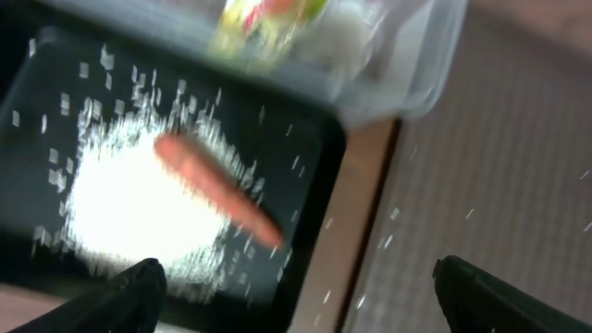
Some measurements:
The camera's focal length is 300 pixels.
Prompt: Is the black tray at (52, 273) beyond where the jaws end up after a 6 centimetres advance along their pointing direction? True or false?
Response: true

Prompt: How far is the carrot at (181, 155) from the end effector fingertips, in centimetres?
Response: 15.8 centimetres

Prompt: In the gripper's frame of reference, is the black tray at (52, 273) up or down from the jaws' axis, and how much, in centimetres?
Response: 9.7 centimetres down

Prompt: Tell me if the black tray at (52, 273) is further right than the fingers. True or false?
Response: false

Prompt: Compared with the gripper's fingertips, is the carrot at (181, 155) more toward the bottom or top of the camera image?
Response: top

